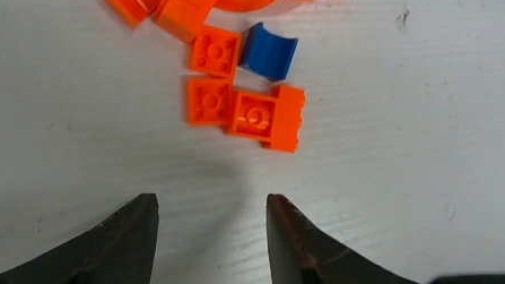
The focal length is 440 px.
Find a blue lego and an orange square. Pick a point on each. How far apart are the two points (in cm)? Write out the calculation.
Blue lego: pixel (268, 52), depth ~ 15.8 cm
Orange square: pixel (217, 46), depth ~ 15.5 cm
Gap across the image ~ 1.8 cm
Depth gap = 15.8 - 15.5 = 0.3 cm
Total distance = sqrt(gap across the image**2 + depth gap**2) = sqrt(1.8**2 + 0.3**2) = 1.8 cm
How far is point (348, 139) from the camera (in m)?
0.176
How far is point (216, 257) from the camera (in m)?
0.163
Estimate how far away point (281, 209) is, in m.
0.126
